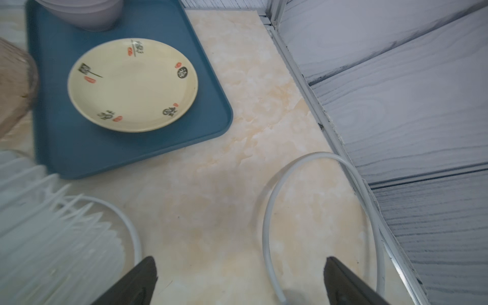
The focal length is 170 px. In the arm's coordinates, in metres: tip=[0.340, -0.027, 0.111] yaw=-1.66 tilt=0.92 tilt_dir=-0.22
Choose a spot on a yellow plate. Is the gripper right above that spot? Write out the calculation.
Yellow plate: at (131, 84)
Going straight down, the gripper lands at: (226, 250)
Error right in the image: about -0.132 m
Error up in the image: about 0.177 m
Image right, in the arm's axes = (cos(yaw), sin(yaw)) = (cos(-1.66), sin(-1.66)) = (-0.089, -0.996)
Image up, in the arm's axes = (-sin(yaw), cos(yaw)) = (0.996, -0.089)
Move = error right * image right + error up * image up = -0.132 * (-0.089, -0.996) + 0.177 * (0.996, -0.089) = (0.188, 0.116) m
Target = tip + move = (0.340, -0.027) + (0.188, 0.116) = (0.528, 0.089) m
Length of the move = sqrt(0.188^2 + 0.116^2) = 0.221 m
Lined up (within 0.02 m)? 0.221 >= 0.02, so no
